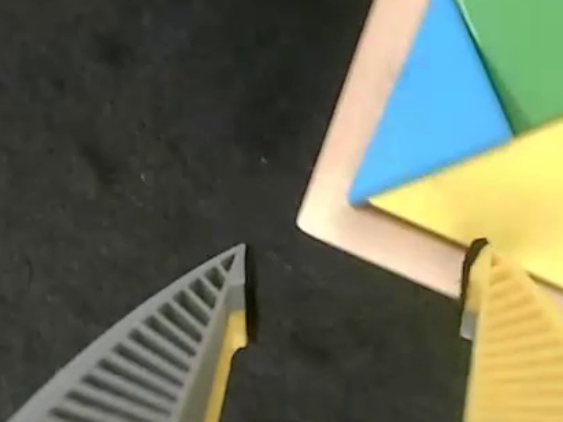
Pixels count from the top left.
distance from camera to the surface at <18, 318> = 0.174 m.
depth of the surface at <115, 377> = 0.093 m.
more distant: the surface at <92, 108> or the surface at <539, 351> = The surface at <92, 108>.
closest between the surface at <489, 180> and the surface at <269, 274> = The surface at <489, 180>.
the surface at <377, 192> depth estimate = 0.135 m.
range the surface at <489, 180> to the surface at <539, 351> = 0.043 m.
